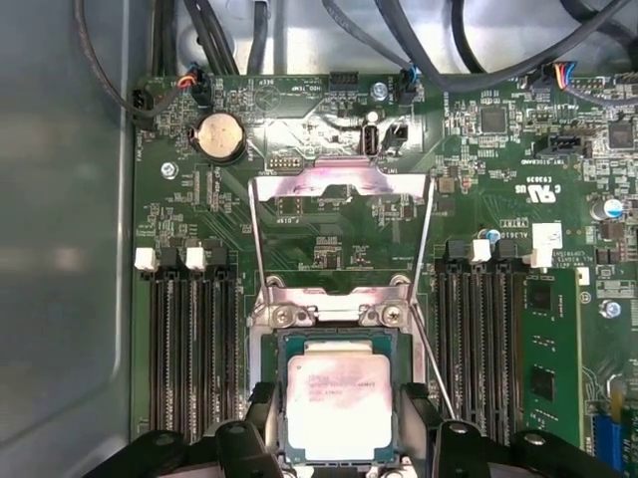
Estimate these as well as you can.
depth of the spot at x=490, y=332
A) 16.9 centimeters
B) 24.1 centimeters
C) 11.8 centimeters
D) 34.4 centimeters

A) 16.9 centimeters

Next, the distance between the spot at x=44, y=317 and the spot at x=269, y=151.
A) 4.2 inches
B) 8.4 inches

A) 4.2 inches

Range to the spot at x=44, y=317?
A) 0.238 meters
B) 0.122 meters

B) 0.122 meters

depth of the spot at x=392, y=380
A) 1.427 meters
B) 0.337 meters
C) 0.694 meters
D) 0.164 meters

D) 0.164 meters

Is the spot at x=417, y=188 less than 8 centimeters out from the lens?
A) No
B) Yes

A) No

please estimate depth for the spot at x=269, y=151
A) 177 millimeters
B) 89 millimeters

A) 177 millimeters

